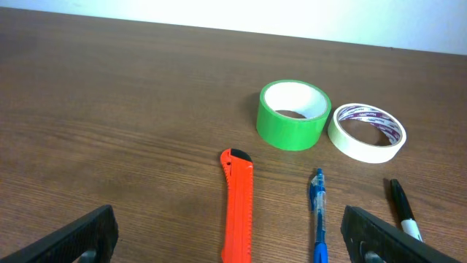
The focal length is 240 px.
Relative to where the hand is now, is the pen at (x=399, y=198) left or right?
right

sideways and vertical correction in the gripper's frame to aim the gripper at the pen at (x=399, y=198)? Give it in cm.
It's 17.8 centimeters to the right and 9.8 centimeters down in the gripper's frame.

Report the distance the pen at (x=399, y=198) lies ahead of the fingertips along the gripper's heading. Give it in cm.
Looks like 12.7 centimeters.

